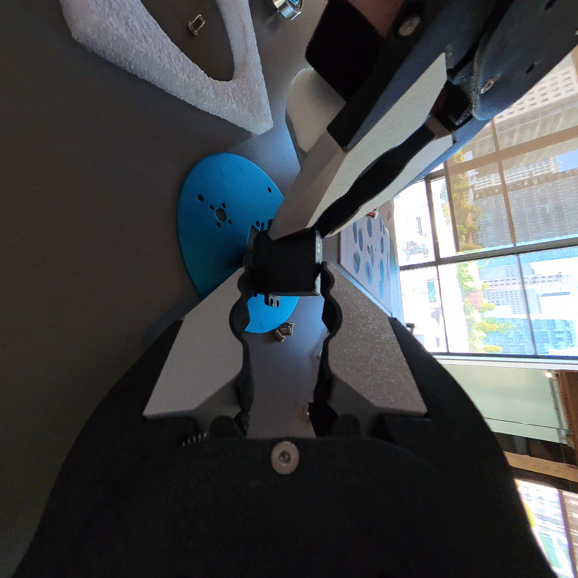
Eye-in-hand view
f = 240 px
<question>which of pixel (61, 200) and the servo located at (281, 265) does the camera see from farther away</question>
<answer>servo located at (281, 265)</answer>
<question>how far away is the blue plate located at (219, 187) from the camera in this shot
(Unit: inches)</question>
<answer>5.7</answer>
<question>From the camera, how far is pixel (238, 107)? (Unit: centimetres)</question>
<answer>15.0</answer>
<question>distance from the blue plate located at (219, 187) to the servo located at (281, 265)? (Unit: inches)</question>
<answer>2.3</answer>
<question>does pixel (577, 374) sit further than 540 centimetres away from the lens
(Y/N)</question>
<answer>N</answer>
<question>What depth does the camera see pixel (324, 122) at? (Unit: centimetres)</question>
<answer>11.3</answer>
